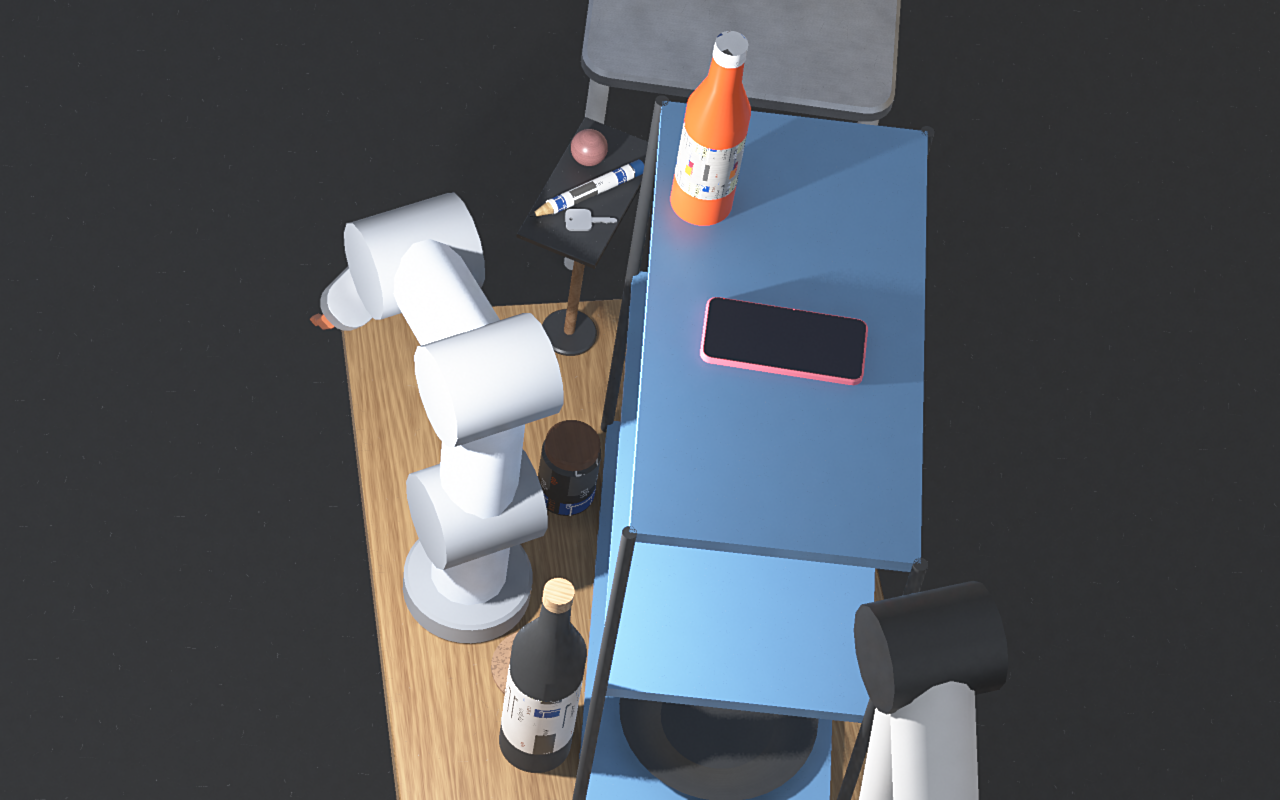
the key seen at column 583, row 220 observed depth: 3.58 m
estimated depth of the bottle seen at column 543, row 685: 3.35 m
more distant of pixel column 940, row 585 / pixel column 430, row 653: pixel column 940, row 585
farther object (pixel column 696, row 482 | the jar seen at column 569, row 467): the jar seen at column 569, row 467
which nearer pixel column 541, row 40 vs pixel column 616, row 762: pixel column 616, row 762
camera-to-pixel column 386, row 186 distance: 5.07 m
